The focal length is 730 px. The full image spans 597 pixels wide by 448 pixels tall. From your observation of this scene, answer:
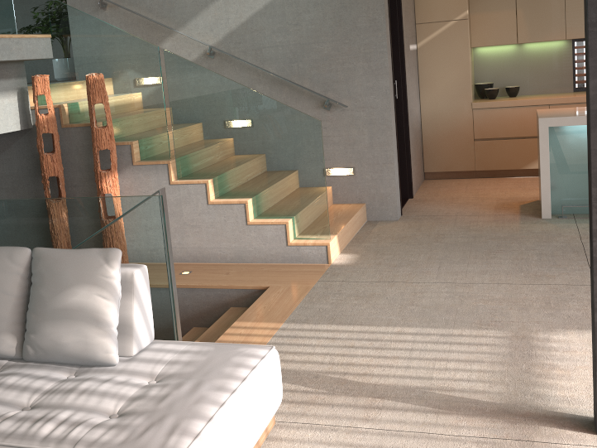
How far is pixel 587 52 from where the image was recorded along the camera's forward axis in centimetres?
275

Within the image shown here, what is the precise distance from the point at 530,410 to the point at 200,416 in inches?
60.5

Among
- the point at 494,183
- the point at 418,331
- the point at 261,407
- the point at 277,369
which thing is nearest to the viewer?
the point at 261,407

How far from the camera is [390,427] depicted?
3264 mm

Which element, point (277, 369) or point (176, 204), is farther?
point (176, 204)

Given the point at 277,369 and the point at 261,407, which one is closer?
the point at 261,407

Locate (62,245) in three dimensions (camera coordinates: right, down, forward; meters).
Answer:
(-1.28, 0.12, 3.97)

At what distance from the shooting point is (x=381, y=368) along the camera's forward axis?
384 centimetres

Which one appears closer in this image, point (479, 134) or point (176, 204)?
point (176, 204)

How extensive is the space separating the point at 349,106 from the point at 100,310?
4.20 meters

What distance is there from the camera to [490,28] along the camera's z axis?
8.43 m

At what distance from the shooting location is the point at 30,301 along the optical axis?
326cm

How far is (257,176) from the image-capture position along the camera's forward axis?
5834 mm

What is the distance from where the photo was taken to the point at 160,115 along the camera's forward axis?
19.5 feet

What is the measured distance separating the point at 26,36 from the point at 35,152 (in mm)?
1073

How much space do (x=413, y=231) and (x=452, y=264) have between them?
3.52 ft

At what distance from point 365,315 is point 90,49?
3.26 meters

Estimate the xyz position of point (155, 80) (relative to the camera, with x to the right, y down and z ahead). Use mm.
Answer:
(-1174, -1170, 5884)

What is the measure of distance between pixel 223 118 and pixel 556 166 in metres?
3.05

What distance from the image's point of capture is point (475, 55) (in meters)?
8.93

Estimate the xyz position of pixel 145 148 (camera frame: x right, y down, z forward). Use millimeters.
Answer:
(-1277, -630, 6058)

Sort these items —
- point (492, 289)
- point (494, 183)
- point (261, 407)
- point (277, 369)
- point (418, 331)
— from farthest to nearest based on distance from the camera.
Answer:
point (494, 183), point (492, 289), point (418, 331), point (277, 369), point (261, 407)

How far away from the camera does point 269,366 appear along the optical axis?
3158mm
